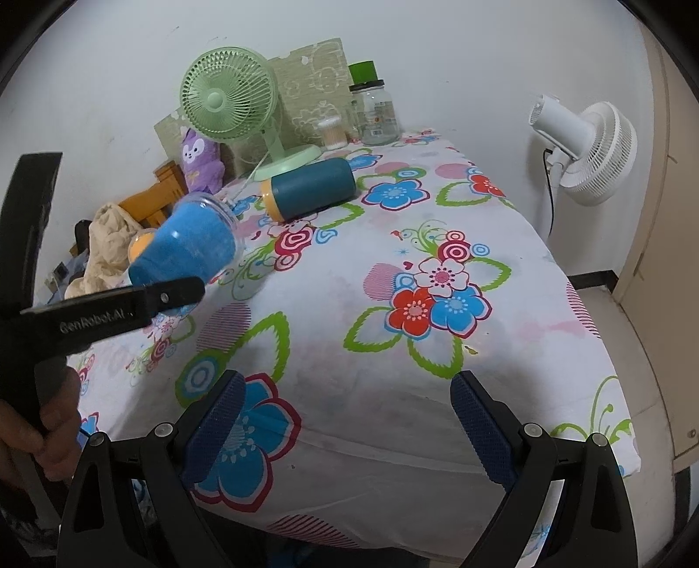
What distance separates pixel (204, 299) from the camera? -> 258mm
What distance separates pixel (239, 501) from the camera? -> 109mm
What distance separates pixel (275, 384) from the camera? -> 162mm
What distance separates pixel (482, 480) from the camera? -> 91mm
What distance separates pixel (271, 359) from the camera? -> 178mm
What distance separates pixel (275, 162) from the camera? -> 535mm
